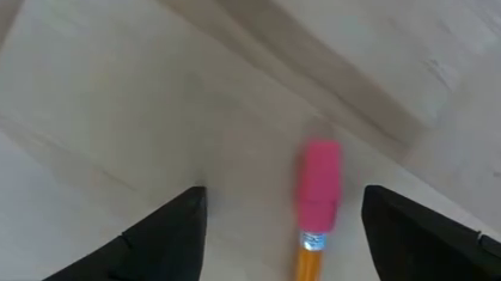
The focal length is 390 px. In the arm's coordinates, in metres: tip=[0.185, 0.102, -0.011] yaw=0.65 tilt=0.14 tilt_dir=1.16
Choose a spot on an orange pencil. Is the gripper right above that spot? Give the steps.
Orange pencil: at (318, 195)
Spot straight below the gripper: (279, 200)
Gap right in the image ≈ 0.010 m
Gap up in the image ≈ 0.004 m
Image right, in the arm's axes = (cos(yaw), sin(yaw)) = (cos(0.65), sin(0.65)) = (0.796, 0.605)
Image up, in the arm's axes = (-sin(yaw), cos(yaw)) = (-0.605, 0.796)
Move = gap right · image right + gap up · image up = 0.010 · (0.796, 0.605) + 0.004 · (-0.605, 0.796) = (0.006, 0.009) m
New position = tip + move = (0.185, 0.102) + (0.006, 0.009) = (0.191, 0.111) m
Distance to move = √(0.006² + 0.009²) = 0.011 m
Lined up (within 0.02 m)? 0.011 < 0.02, so yes
